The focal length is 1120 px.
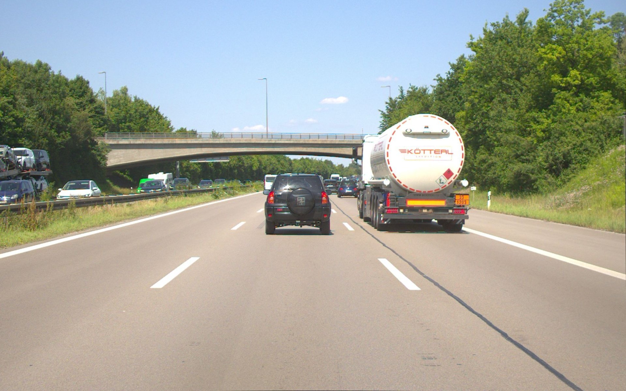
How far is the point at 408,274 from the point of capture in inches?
701

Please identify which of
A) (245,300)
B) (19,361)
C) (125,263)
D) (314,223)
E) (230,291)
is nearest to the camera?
(19,361)

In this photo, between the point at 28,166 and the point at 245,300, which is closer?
the point at 245,300

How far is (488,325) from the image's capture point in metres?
11.7

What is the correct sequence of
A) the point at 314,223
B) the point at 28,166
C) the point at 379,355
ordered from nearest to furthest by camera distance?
the point at 379,355
the point at 314,223
the point at 28,166

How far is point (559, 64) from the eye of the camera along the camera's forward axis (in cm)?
6690

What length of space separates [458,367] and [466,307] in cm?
430

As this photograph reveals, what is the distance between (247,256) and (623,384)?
13470 millimetres

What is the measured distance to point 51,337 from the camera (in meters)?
10.5

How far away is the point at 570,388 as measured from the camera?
8266 millimetres

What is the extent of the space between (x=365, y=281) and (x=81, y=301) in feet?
15.5

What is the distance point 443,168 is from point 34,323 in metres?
20.4

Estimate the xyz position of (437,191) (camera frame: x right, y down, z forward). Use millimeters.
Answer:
(3499, 3, 31023)

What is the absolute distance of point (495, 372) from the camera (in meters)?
8.87

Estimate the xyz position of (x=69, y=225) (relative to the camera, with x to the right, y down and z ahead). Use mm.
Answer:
(-6567, 928, 30353)

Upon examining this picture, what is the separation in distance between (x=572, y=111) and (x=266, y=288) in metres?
53.0

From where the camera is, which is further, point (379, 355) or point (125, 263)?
point (125, 263)

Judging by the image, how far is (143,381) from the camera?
838cm

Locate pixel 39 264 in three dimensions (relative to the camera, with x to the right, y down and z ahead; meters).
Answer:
(-4.62, 1.23, 19.07)

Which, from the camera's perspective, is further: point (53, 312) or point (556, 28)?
point (556, 28)

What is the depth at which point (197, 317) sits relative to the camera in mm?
12096

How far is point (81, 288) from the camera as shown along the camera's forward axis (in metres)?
15.1

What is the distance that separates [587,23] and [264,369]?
206 ft
